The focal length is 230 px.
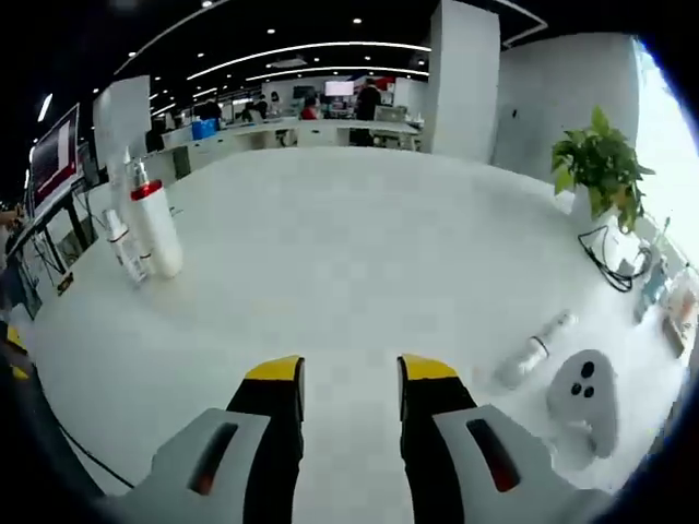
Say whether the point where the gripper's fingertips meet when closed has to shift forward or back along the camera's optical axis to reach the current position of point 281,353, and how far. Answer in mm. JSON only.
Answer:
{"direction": "forward", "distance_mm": 52}

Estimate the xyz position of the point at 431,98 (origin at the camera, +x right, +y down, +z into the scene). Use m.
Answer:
(0.914, -1.800, 2.050)

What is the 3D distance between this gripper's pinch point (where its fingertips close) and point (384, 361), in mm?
61

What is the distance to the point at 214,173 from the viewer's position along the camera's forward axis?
2.209 feet

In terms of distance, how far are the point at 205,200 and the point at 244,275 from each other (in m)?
0.337

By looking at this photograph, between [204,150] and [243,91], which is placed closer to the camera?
[204,150]

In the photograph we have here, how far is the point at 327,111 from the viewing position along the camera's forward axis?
13.641 ft

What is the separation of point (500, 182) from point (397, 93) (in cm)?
521.9

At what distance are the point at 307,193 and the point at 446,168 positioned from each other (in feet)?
1.674

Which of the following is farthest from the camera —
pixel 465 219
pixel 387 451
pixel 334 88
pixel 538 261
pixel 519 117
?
pixel 334 88

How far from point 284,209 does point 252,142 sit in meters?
2.833

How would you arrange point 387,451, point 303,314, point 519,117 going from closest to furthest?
point 387,451, point 303,314, point 519,117

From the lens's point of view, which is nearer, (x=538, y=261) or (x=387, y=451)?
(x=387, y=451)

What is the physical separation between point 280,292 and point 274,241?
10.3 centimetres

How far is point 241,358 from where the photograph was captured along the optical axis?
0.171m

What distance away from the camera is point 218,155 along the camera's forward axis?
2281mm

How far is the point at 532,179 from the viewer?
2.655ft

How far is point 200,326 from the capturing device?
0.192 m

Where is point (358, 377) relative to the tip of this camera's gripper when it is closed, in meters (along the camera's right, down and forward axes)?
(-0.005, 0.039, 0.038)

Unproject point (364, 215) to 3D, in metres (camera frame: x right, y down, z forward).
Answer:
(0.022, -0.071, 0.387)

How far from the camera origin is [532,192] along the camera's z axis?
24.44 inches

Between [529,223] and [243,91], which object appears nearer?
[529,223]

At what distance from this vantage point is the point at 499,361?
16.7 cm

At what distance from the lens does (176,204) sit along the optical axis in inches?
17.98

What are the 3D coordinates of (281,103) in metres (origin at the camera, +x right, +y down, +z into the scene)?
(-1.733, -3.829, 4.608)

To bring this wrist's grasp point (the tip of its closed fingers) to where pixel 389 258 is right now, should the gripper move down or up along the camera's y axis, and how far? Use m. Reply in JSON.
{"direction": "up", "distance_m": 0.055}

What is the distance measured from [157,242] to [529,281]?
1.620 feet
